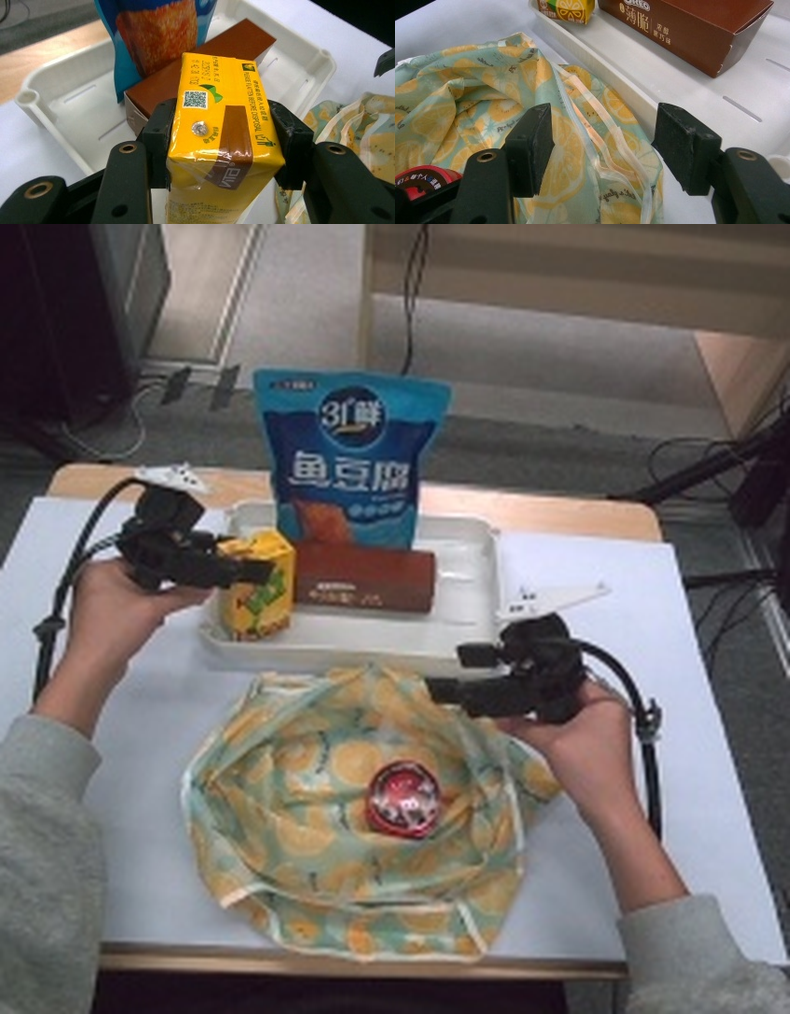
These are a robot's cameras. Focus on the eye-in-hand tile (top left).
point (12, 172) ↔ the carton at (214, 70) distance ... 18.3cm
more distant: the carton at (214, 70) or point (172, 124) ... the carton at (214, 70)
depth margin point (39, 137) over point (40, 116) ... 3.0cm
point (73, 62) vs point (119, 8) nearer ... point (119, 8)
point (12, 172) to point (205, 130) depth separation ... 8.3cm
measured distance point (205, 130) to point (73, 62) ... 17.4cm
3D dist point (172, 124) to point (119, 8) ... 10.1cm
